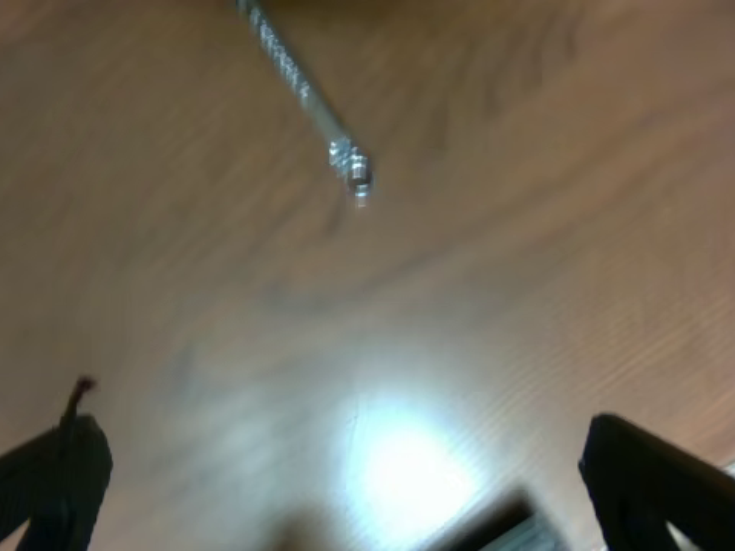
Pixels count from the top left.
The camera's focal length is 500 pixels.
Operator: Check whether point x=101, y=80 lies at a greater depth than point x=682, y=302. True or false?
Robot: False.
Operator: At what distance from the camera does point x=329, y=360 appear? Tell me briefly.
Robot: Looks like 0.286m.
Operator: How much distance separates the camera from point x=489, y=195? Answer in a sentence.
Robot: It's about 0.277m away.
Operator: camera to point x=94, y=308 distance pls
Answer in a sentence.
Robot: It's 0.269m away.
